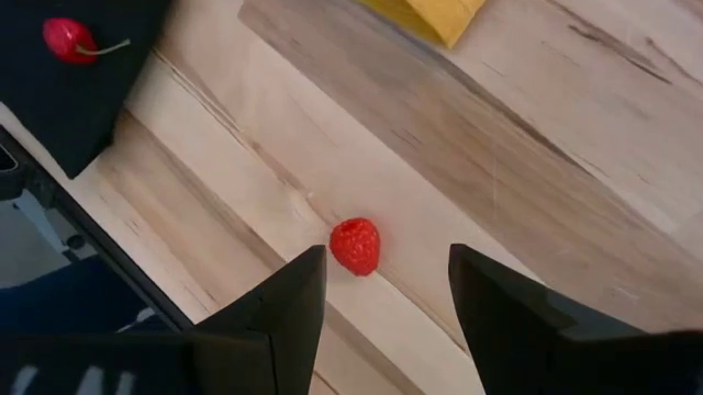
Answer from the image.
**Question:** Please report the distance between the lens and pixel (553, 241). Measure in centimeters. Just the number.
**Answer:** 15.0

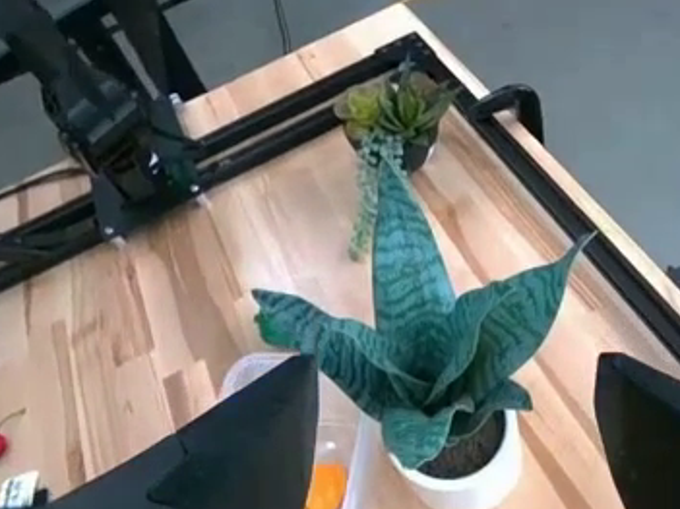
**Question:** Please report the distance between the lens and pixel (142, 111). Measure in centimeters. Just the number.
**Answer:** 68.3

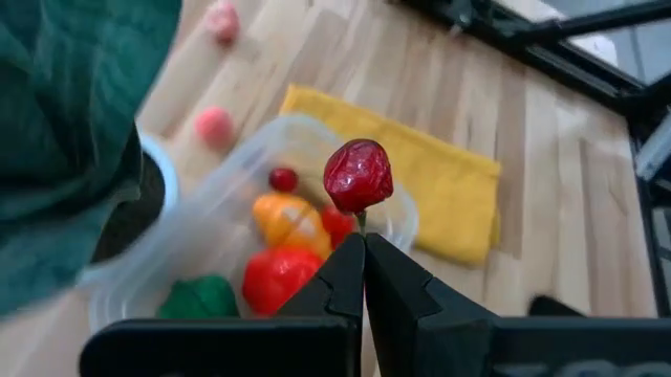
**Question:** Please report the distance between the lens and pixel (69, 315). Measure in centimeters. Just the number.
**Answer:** 22.3

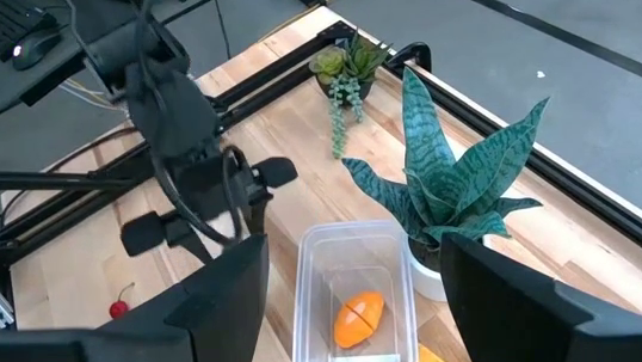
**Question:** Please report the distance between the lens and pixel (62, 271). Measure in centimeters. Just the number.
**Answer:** 60.3

